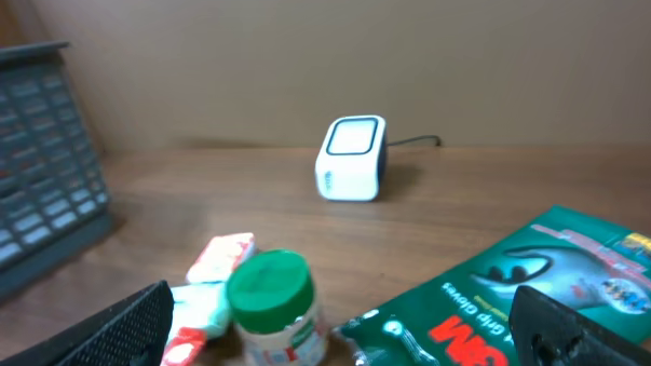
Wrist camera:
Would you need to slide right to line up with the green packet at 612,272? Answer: yes
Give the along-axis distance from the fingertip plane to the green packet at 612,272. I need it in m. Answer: about 0.163 m
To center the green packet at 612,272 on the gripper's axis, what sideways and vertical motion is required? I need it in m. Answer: right by 0.228 m, down by 0.128 m
